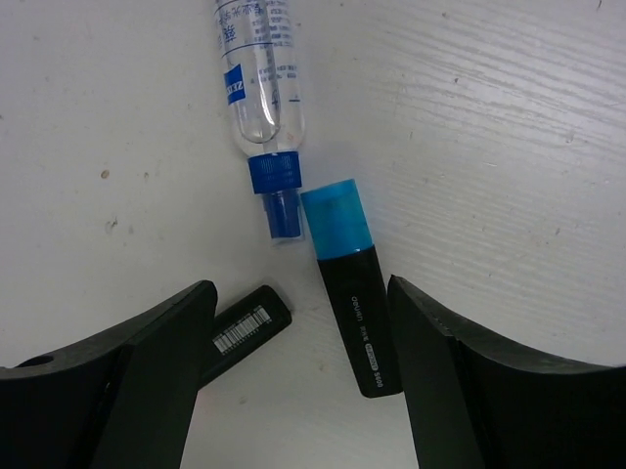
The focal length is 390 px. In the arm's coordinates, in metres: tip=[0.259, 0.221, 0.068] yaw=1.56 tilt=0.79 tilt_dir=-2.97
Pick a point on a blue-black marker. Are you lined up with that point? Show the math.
Blue-black marker: at (352, 283)
Spot straight below the gripper: (317, 271)
Offset right in the image: about 0.017 m
Offset up in the image: about -0.005 m
Image right, in the arm's axes = (cos(yaw), sin(yaw)) = (cos(1.56), sin(1.56)) = (0.011, 1.000)
Image up, in the arm's axes = (-sin(yaw), cos(yaw)) = (-1.000, 0.011)
Move = offset right * image right + offset up * image up = 0.017 * (0.011, 1.000) + (-0.005) * (-1.000, 0.011) = (0.005, 0.017) m
Goal = tip + move = (0.259, 0.221) + (0.005, 0.017) = (0.264, 0.238) m
Length of the move = sqrt(0.005^2 + 0.017^2) = 0.018 m
Lined up (within 0.02 m)? 0.018 < 0.02, so yes
